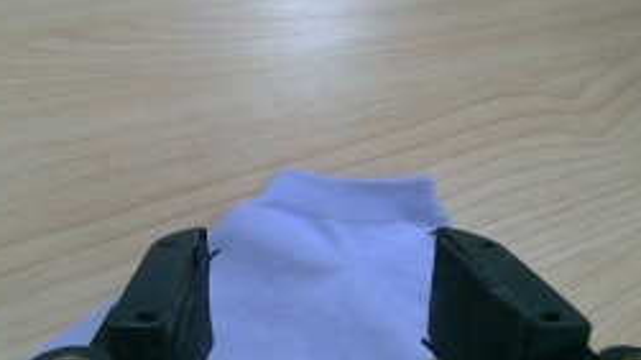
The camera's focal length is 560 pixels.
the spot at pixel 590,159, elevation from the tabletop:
0 millimeters
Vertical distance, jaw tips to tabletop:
73 millimeters
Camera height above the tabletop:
171 millimeters
